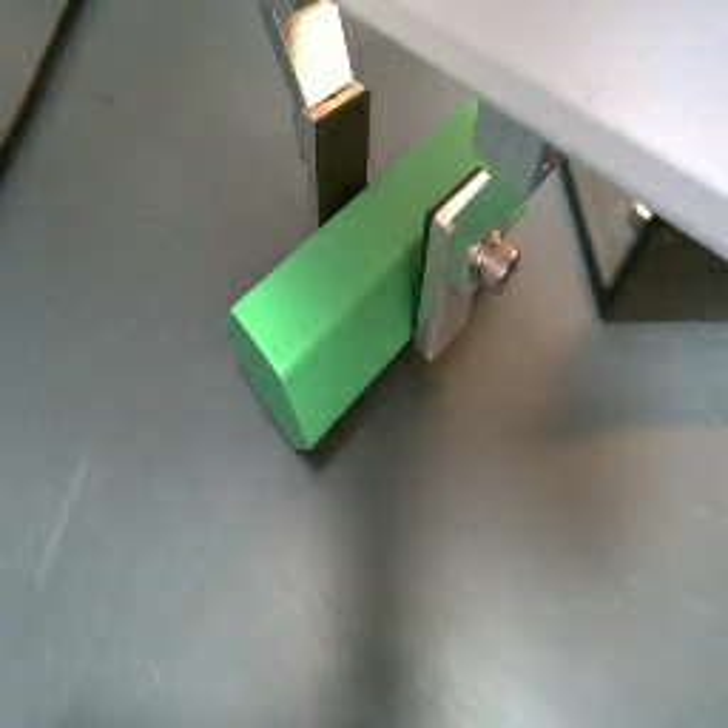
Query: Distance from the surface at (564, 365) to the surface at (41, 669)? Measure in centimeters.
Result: 17.6 centimeters
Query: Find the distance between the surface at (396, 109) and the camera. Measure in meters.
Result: 0.215 meters
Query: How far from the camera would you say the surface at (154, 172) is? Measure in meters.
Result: 0.198 meters
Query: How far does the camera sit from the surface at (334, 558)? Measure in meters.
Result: 0.132 meters
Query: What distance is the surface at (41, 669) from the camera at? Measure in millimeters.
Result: 120 millimeters
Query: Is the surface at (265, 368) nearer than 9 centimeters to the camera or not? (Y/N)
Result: N
